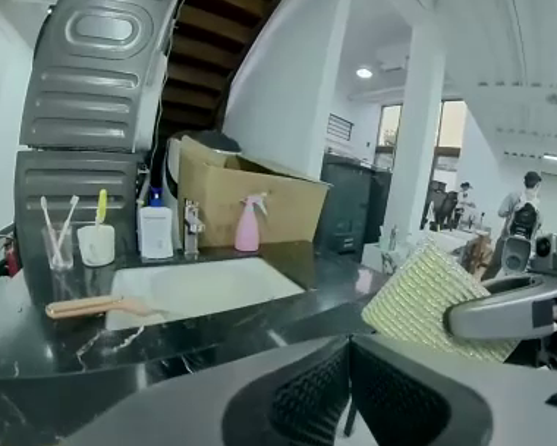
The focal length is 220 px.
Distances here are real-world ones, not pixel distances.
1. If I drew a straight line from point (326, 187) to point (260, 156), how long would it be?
About 88.1 centimeters apart.
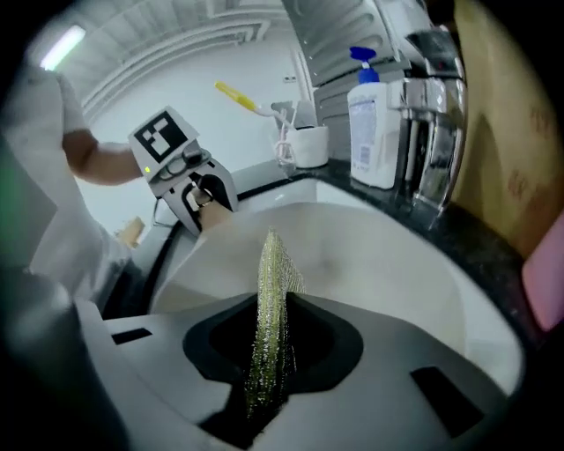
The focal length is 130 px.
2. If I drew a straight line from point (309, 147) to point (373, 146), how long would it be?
About 15.6 centimeters apart.
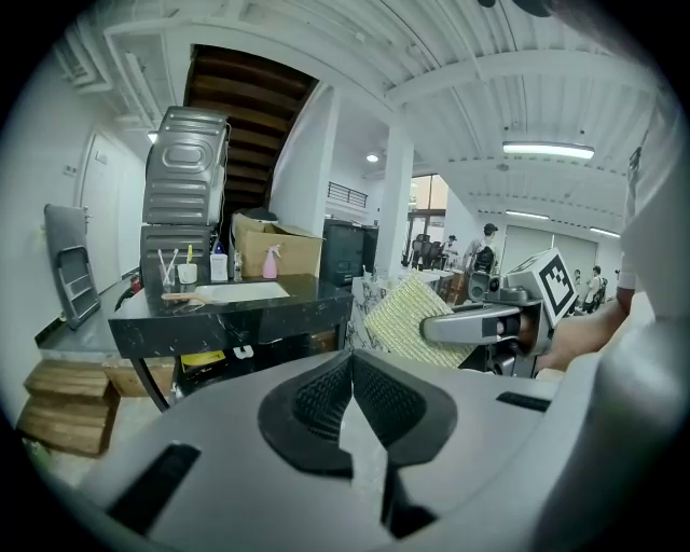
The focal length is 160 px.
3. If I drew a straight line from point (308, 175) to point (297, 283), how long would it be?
About 114.8 centimeters apart.
